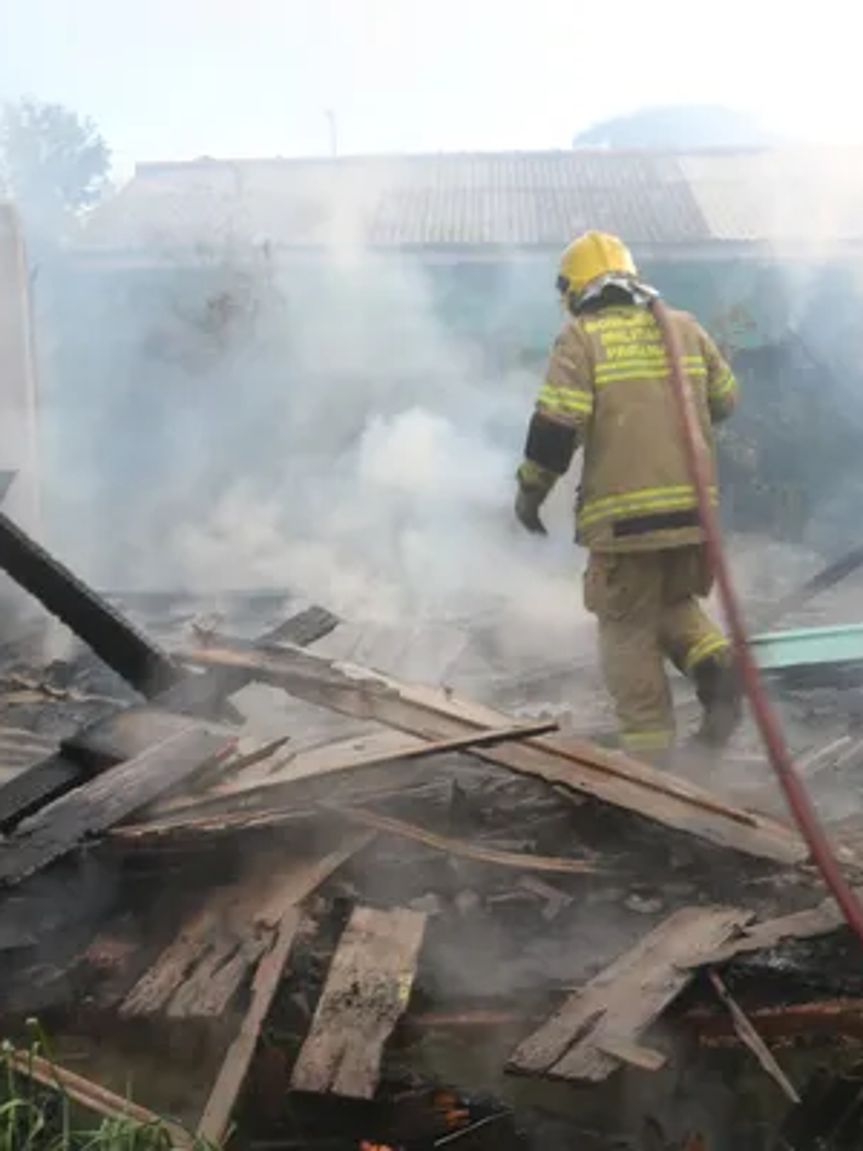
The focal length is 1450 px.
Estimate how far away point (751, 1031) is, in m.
3.635
